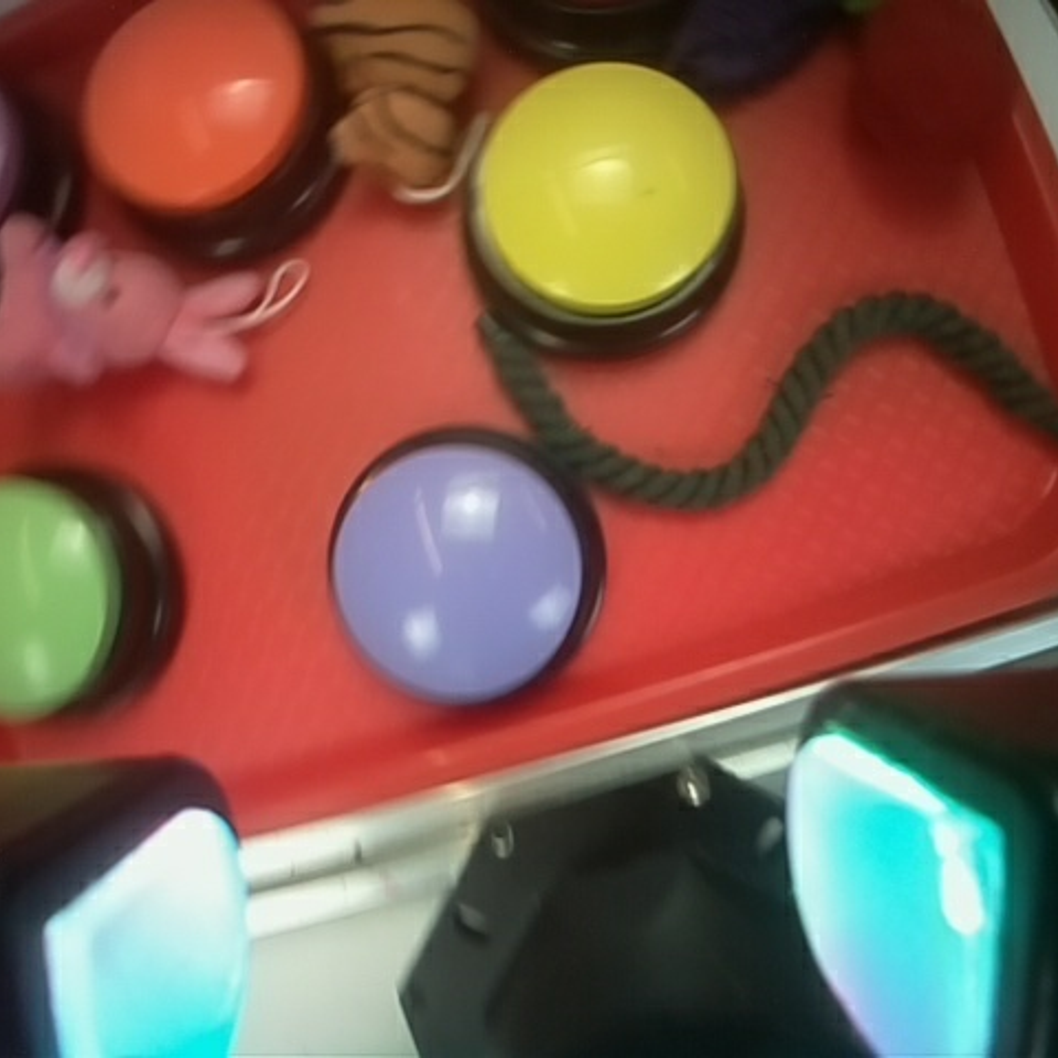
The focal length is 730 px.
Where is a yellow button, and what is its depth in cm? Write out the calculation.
Position in the image: (609, 188)
Endpoints: (601, 62), (601, 351)
Size in the image = 351 − 62 = 289 px
Real size ≈ 8.3 cm
Distance = focal length × real size ÷ size in the image = 730 × 8.3 ÷ 289 = 21.0 cm
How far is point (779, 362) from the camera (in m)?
0.233
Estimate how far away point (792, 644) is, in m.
0.222
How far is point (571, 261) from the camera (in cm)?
20.6
